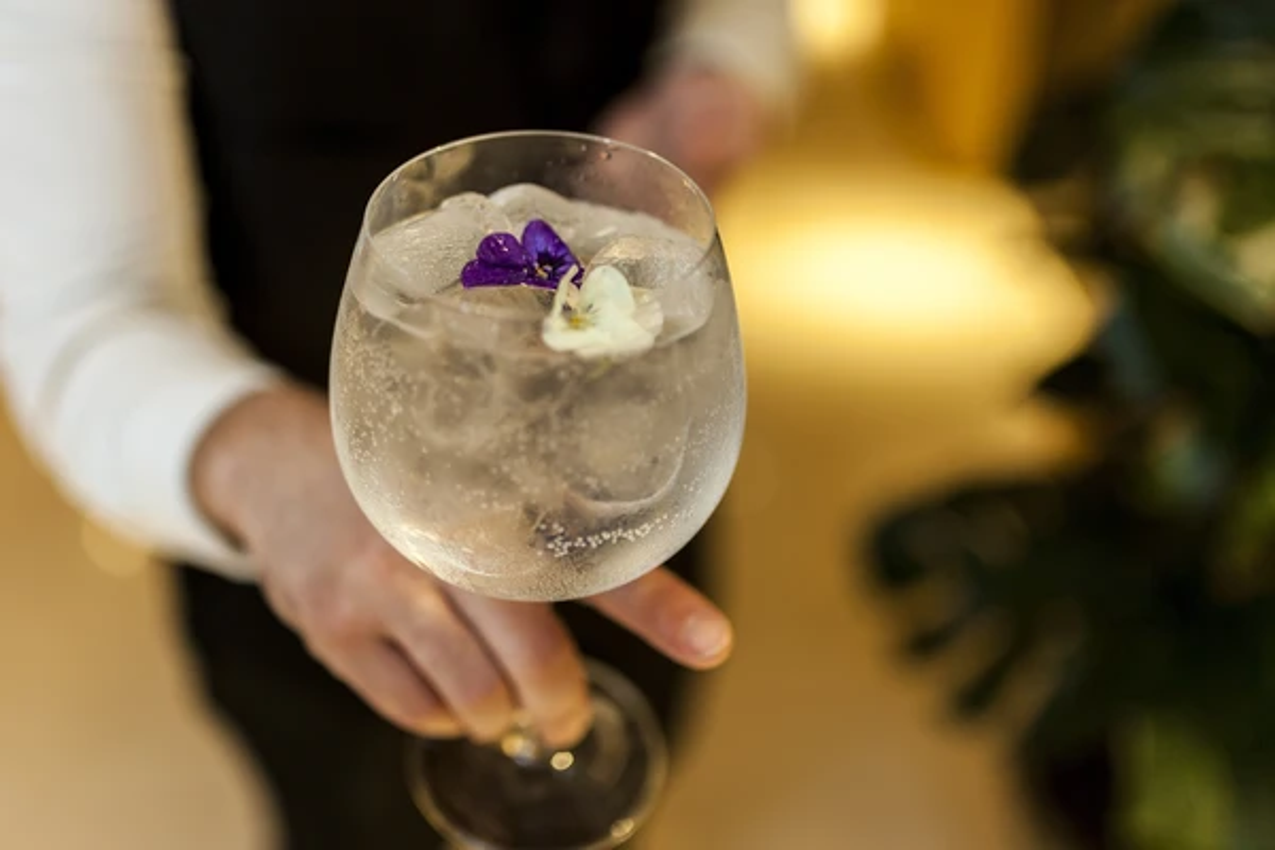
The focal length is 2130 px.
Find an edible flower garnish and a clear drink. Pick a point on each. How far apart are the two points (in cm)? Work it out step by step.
Edible flower garnish: pixel (602, 317), depth ~ 52.2 cm
Clear drink: pixel (532, 409), depth ~ 52.0 cm
Offset across the image ~ 2.8 cm
Depth offset = 52.2 - 52.0 = 0.2 cm
Total distance = sqrt(offset across the image**2 + depth offset**2) = sqrt(2.8**2 + 0.2**2) = 2.8 cm
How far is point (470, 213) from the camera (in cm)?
56.8
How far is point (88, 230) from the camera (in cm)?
72.3
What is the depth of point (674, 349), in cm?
52.9
